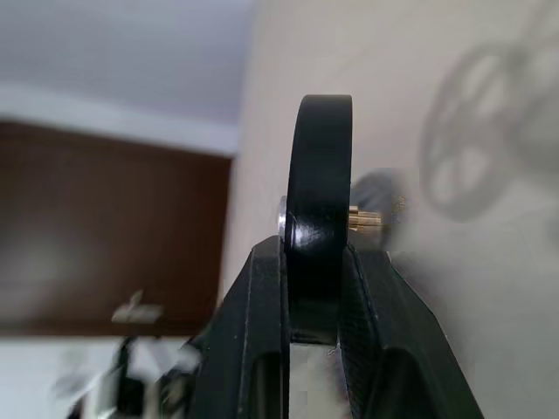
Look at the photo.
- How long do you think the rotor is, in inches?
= 3
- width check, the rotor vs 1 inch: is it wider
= no
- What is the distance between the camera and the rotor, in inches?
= 3
